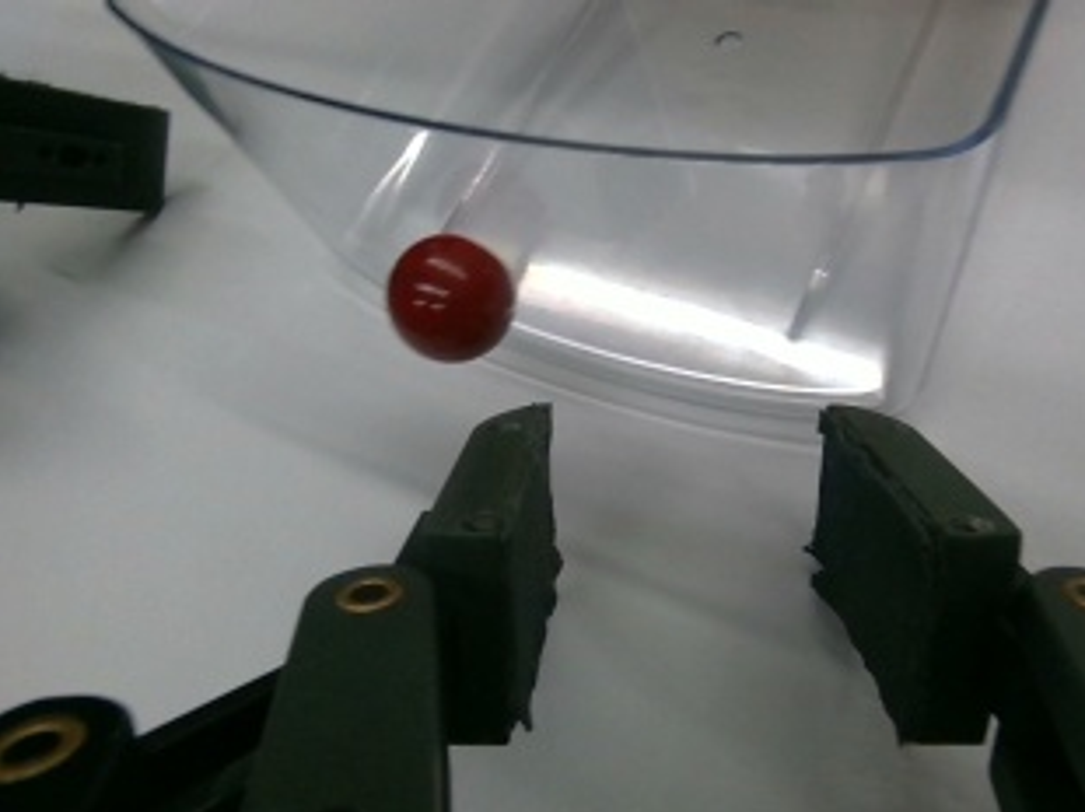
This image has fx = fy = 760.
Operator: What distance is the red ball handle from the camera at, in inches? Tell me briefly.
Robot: Roughly 3.7 in from the viewpoint.
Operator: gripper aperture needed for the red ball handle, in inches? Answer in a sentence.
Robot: I'd say 0.6 in.
